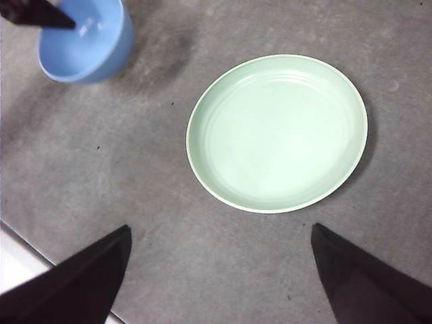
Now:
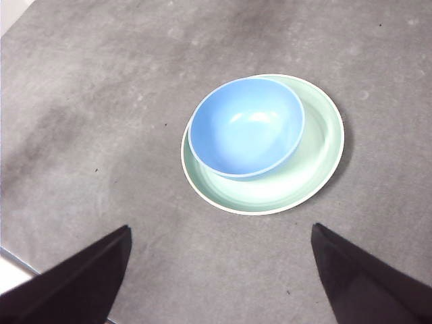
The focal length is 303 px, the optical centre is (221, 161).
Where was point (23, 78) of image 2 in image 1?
[29, 42]
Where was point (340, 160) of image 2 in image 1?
[359, 159]
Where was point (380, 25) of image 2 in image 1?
[421, 4]
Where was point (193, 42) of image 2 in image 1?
[208, 12]
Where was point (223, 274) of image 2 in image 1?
[221, 271]
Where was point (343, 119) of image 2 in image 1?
[367, 113]
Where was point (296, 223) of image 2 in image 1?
[304, 224]
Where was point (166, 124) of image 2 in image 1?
[173, 103]
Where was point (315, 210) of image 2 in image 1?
[326, 212]
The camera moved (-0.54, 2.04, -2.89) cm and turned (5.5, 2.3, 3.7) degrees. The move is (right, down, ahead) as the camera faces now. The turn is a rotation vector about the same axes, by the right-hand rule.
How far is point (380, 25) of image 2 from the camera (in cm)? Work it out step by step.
In image 1: (421, 4)
Lens distortion: small
With the camera's turn undone = (421, 4) rotated by (-5.5, -2.3, -3.7) degrees = (387, 31)
Parallax in x = 387 - 380 = 7 px, too small to triangulate
Depth ≈ 43.9 cm
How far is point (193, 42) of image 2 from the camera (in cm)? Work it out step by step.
In image 1: (208, 12)
Lens distortion: small
With the camera's turn undone = (208, 12) rotated by (-5.5, -2.3, -3.7) degrees = (188, 48)
Parallax in y = 48 - 42 = 6 px, too small to triangulate
Depth ≈ 53.0 cm
